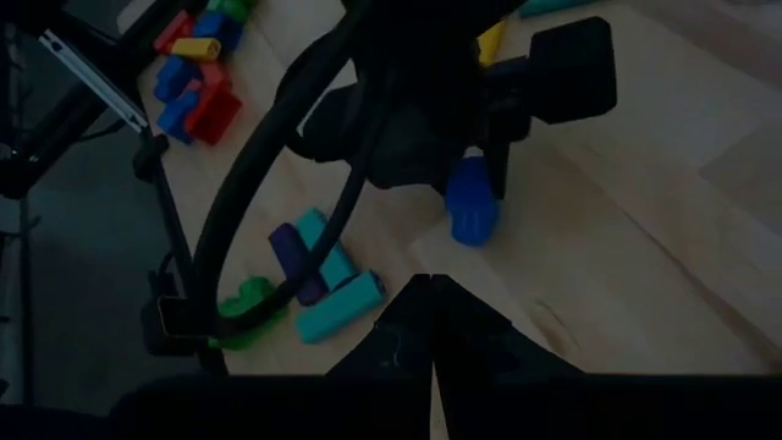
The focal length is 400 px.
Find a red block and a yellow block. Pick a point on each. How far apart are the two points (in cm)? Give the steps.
Red block: at (208, 121), depth ≈ 44.3 cm
Yellow block: at (199, 49), depth ≈ 47.4 cm
Difference in the image plane ≈ 9.9 cm
Depth difference = 47.4 − 44.3 = 3.1 cm
Total distance = √(difference in the image plane² + depth difference²) = √(9.9² + 3.1²) = 10.4 cm
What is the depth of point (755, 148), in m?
0.238
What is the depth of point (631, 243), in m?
0.251
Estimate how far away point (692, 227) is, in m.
0.240
